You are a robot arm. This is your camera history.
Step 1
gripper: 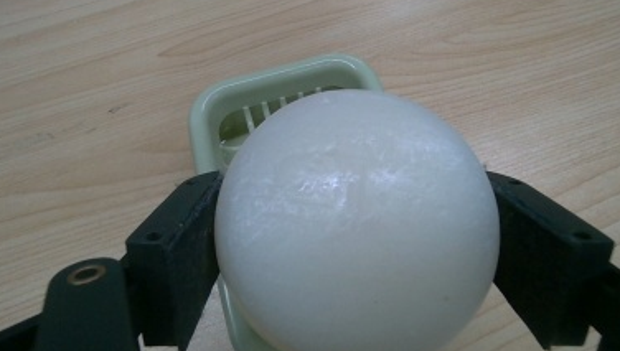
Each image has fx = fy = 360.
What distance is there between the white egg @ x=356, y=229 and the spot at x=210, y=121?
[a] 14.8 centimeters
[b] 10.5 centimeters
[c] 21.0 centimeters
[b]
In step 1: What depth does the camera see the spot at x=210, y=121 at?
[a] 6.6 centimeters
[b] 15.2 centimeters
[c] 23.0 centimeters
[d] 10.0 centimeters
[b]
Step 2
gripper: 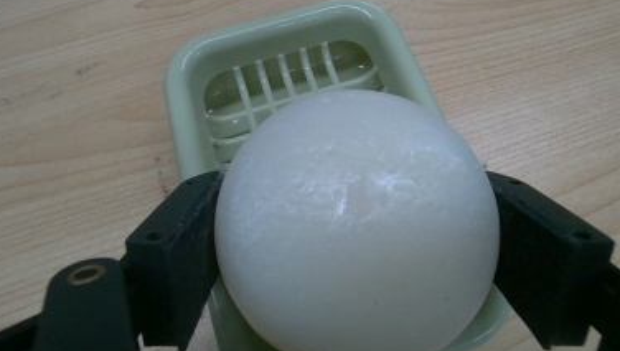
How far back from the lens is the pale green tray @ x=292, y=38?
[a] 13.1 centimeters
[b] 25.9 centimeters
[a]
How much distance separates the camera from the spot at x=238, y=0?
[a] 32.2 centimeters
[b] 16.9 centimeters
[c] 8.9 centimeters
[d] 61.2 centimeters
[b]
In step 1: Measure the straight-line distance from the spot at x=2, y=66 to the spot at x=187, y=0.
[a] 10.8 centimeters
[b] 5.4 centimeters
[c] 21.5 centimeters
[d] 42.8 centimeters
[a]
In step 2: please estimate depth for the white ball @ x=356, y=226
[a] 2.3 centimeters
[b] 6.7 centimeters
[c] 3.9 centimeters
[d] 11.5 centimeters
[b]
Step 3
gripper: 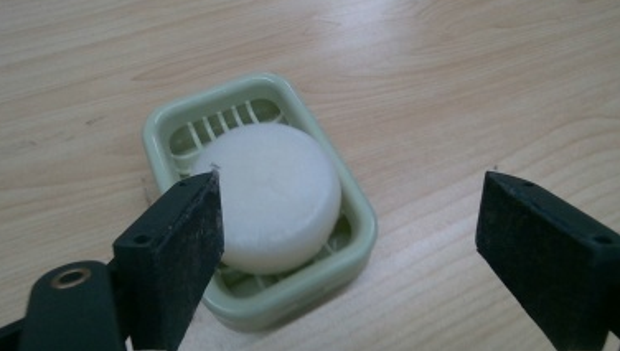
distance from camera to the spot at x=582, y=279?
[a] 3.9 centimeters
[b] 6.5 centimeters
[b]
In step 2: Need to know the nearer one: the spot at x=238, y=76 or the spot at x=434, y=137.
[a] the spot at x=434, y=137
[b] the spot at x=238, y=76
[a]
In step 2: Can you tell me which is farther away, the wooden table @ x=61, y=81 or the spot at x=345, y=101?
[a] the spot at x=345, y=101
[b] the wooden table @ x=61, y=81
[b]
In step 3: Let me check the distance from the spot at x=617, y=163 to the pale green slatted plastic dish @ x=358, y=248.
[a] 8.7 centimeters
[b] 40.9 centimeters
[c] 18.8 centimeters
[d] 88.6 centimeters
[c]
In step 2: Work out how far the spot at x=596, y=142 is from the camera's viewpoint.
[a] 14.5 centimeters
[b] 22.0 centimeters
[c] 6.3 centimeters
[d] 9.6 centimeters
[a]
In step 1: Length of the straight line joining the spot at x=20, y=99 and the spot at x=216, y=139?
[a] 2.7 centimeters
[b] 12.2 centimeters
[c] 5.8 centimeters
[b]
